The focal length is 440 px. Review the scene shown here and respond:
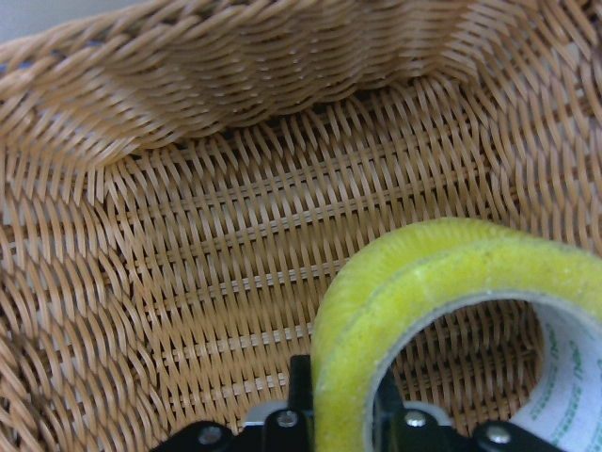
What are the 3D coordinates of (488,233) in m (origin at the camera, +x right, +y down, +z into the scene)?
(0.055, 0.002, 0.129)

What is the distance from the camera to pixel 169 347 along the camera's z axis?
0.682ft

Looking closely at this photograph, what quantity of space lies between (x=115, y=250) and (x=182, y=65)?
0.313ft

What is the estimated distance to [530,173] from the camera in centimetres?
19.2

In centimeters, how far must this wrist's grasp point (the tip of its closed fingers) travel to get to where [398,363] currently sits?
6.3

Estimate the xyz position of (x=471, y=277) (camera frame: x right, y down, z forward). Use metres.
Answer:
(0.043, 0.013, 0.110)

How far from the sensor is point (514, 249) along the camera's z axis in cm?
11.1

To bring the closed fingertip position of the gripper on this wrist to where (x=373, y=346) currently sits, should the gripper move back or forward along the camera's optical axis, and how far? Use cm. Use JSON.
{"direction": "back", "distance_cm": 4.9}

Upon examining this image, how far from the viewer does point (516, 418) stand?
0.594 ft

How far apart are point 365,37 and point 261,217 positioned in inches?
3.54

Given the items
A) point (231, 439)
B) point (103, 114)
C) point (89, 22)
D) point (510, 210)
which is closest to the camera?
point (231, 439)

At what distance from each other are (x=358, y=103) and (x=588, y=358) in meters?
0.137

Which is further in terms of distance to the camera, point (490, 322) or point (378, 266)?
point (490, 322)

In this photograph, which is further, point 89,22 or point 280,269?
point 280,269

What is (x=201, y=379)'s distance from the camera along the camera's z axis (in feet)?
0.688

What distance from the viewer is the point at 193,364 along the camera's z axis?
0.209 meters

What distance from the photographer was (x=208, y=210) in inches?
8.10

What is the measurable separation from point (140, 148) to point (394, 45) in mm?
121

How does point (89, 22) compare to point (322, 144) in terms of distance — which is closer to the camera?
point (89, 22)

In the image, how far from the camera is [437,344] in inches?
8.38

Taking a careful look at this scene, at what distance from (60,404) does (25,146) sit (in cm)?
10.3

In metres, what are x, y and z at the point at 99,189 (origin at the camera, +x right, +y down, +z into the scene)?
(-0.095, -0.018, 0.203)

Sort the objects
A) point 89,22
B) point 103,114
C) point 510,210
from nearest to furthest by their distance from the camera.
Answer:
point 89,22 < point 103,114 < point 510,210

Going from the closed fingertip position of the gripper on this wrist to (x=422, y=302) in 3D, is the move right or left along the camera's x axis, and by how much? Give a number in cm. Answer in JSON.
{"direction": "right", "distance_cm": 1.8}

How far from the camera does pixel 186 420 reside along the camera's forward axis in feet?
0.688

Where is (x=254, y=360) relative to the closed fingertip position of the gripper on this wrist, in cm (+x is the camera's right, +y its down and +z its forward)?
(-3.6, 0.6, 5.0)

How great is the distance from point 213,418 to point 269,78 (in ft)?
0.522
